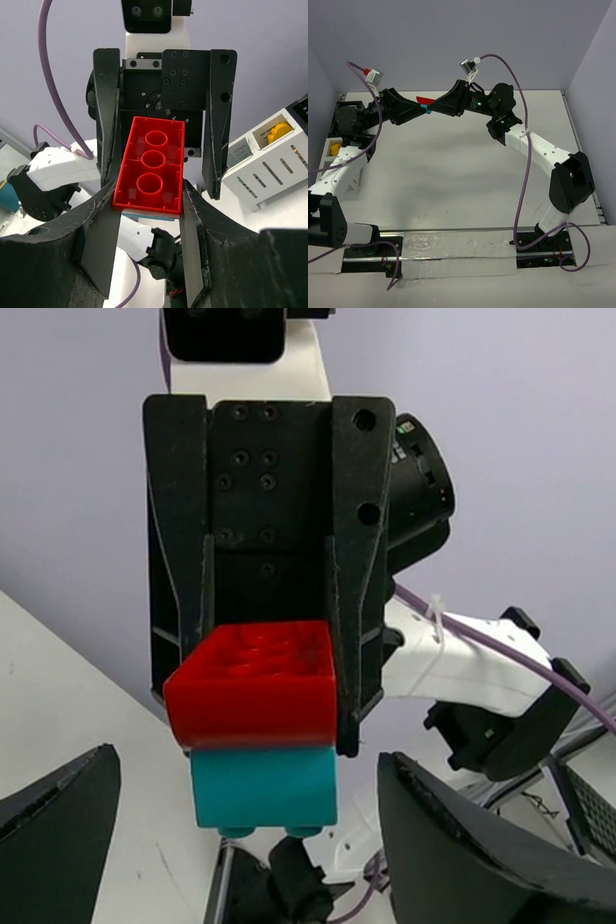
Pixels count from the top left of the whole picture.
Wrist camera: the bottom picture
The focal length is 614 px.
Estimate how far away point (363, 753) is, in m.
0.94
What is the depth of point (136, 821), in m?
0.70
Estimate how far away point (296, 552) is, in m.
0.22
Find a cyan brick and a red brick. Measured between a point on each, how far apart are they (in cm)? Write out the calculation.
Cyan brick: at (265, 785), depth: about 12.8 cm
Red brick: at (249, 684), depth: about 11.3 cm
Difference across the image: about 2.1 cm
Depth difference = 12.8 - 11.3 = 1.5 cm
Straight-line distance = sqrt(difference across the image^2 + depth difference^2) = sqrt(2.1^2 + 1.5^2) = 2.6 cm
